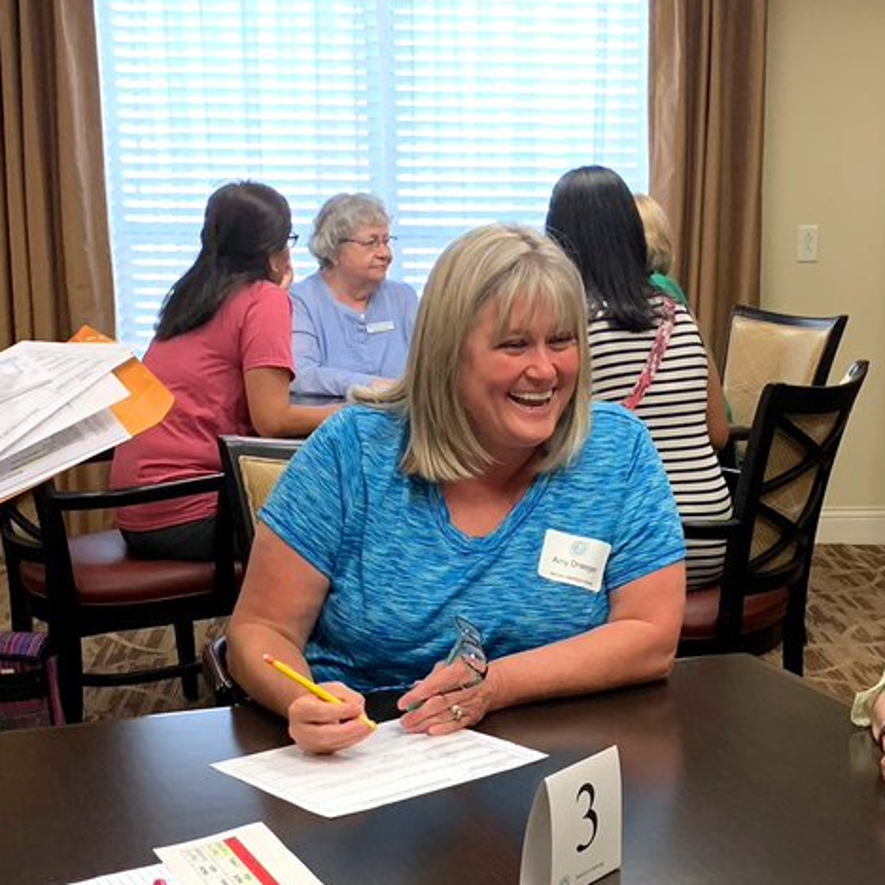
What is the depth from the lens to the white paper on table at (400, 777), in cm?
167.2
